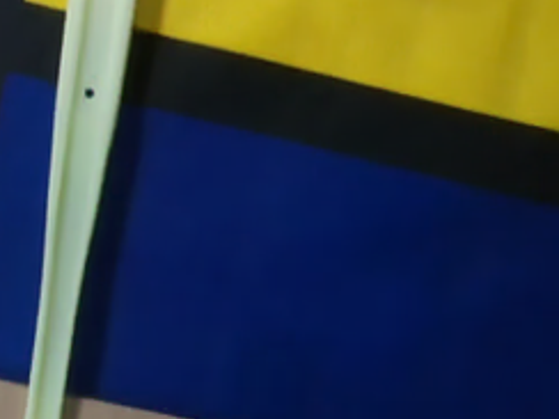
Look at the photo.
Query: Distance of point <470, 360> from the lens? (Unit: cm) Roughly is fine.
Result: I'd say 38 centimeters.
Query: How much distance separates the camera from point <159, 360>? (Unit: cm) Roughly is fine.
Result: Approximately 37 centimeters.
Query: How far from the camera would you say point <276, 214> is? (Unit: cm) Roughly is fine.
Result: It's roughly 38 centimeters from the lens.
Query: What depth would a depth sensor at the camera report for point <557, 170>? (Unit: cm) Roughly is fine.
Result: 38 centimeters, roughly.
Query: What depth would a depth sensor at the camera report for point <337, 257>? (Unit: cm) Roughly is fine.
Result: It's roughly 38 centimeters from the lens.
